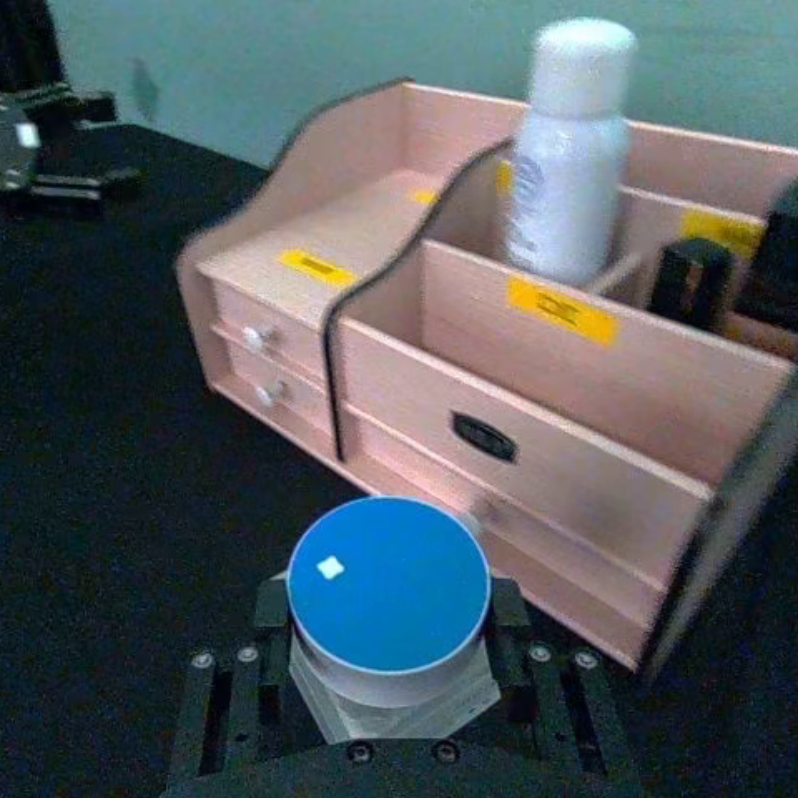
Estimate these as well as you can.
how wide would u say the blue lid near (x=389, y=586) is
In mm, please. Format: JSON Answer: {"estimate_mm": 45}
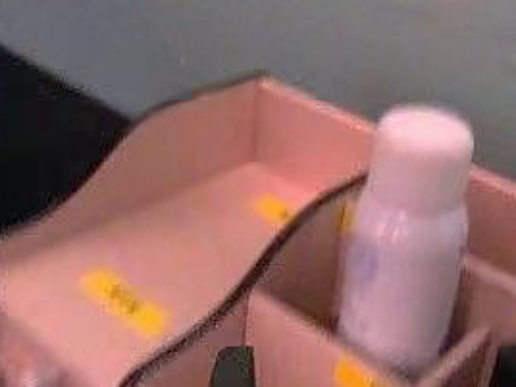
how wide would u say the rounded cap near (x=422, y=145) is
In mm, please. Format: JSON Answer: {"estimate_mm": 34}
